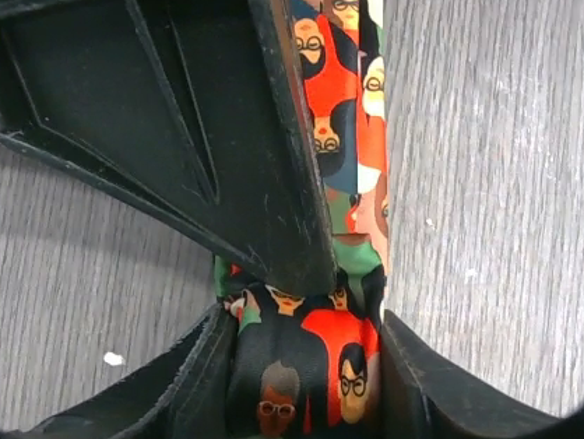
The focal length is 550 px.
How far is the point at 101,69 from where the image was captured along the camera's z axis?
4.02 inches

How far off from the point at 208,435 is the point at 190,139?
0.06m

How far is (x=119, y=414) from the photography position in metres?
0.08

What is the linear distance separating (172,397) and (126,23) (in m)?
0.06

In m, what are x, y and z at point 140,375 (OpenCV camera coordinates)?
(-0.026, 0.027, 0.095)

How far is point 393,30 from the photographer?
0.533ft

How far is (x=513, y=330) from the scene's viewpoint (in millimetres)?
149

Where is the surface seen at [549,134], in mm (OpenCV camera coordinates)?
(75, -25, 158)

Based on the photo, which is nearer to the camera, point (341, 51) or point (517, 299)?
point (341, 51)

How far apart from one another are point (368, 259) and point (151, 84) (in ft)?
0.20

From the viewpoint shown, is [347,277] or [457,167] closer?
[347,277]

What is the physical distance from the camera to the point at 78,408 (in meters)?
0.08

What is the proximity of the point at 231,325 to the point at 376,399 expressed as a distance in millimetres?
37

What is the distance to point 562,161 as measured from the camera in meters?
0.16

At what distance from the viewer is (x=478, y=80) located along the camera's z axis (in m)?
0.16

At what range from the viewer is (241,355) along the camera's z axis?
124 mm

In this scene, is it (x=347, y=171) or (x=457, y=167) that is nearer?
(x=347, y=171)
